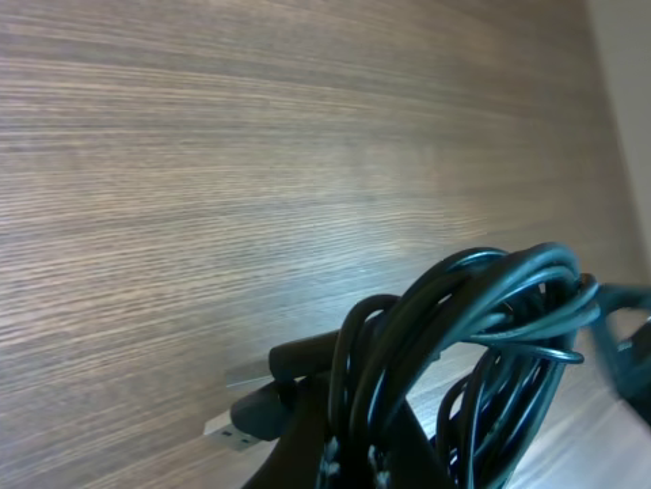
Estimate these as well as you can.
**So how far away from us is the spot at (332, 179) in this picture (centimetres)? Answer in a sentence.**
From the lens, the spot at (332, 179) is about 35.7 cm away.

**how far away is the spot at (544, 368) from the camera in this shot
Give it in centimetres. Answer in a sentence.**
The depth of the spot at (544, 368) is 12.2 cm.

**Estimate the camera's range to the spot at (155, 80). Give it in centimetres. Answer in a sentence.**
The distance between the lens and the spot at (155, 80) is 29.2 cm.

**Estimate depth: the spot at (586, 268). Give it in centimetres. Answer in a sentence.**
In this image, the depth of the spot at (586, 268) is roughly 56.4 cm.

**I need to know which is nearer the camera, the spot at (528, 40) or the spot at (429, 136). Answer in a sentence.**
Comparing the spot at (528, 40) with the spot at (429, 136), the nearer to the camera is the spot at (429, 136).

